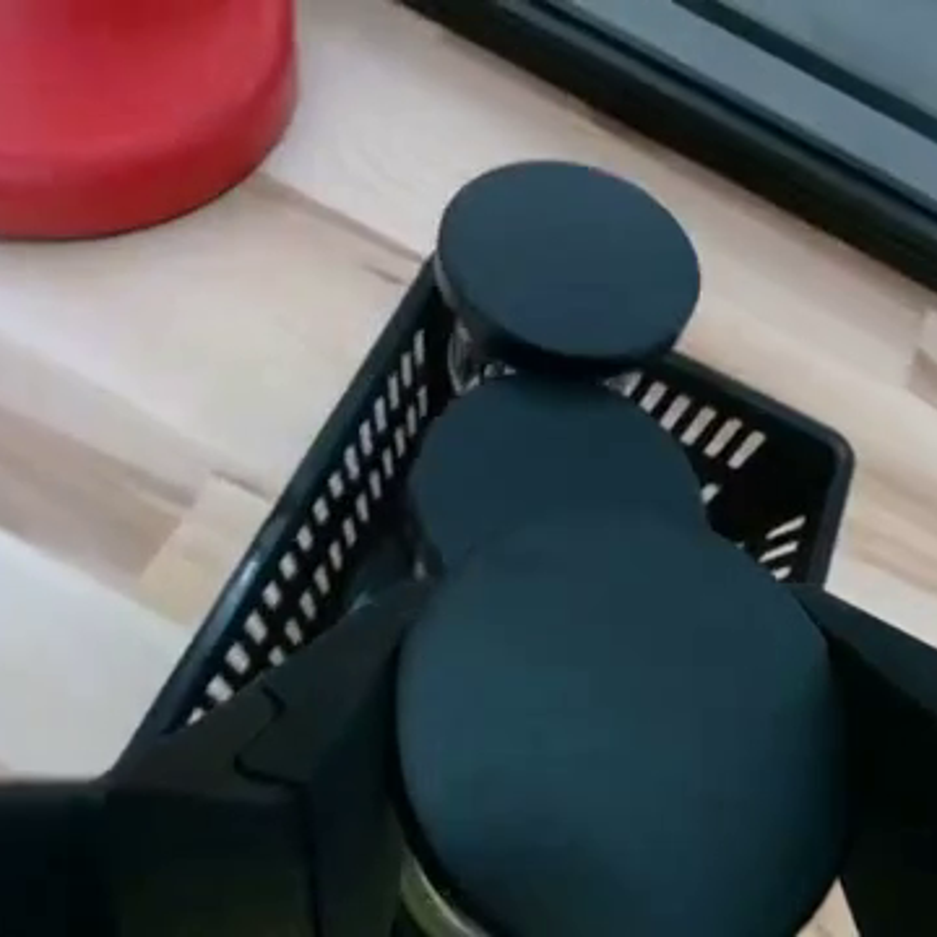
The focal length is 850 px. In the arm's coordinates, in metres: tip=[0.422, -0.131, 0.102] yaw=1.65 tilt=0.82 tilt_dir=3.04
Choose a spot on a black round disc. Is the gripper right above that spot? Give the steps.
Black round disc: at (610, 717)
Spot straight below the gripper: (608, 616)
Offset right in the image ≈ -0.008 m
Offset up in the image ≈ -0.017 m
Image right, in the arm's axes = (cos(yaw), sin(yaw)) = (cos(1.65), sin(1.65)) = (-0.079, 0.997)
Image up, in the arm's axes = (-sin(yaw), cos(yaw)) = (-0.997, -0.079)
Move = offset right × image right + offset up × image up = -0.008 × (-0.079, 0.997) + (-0.017) × (-0.997, -0.079) = (0.018, -0.007) m
Target = tip + move = (0.422, -0.131) + (0.018, -0.007) = (0.440, -0.138) m
Distance to move = √(0.018² + (-0.007)²) = 0.019 m
Lined up (within 0.02 m)? 0.019 < 0.02, so yes
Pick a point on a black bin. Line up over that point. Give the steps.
Black bin: at (318, 563)
Spot straight below the gripper: (608, 616)
Offset right in the image ≈ -0.041 m
Offset up in the image ≈ 0.029 m
Image right, in the arm's axes = (cos(yaw), sin(yaw)) = (cos(1.65), sin(1.65)) = (-0.079, 0.997)
Image up, in the arm's axes = (-sin(yaw), cos(yaw)) = (-0.997, -0.079)
Move = offset right × image right + offset up × image up = -0.041 × (-0.079, 0.997) + 0.029 × (-0.997, -0.079) = (-0.026, -0.043) m
Target = tip + move = (0.422, -0.131) + (-0.026, -0.043) = (0.396, -0.174) m
Distance to move = √((-0.026)² + (-0.043)²) = 0.050 m
Lined up to begin with (within 0.02 m)? 0.050 ≥ 0.02, so no
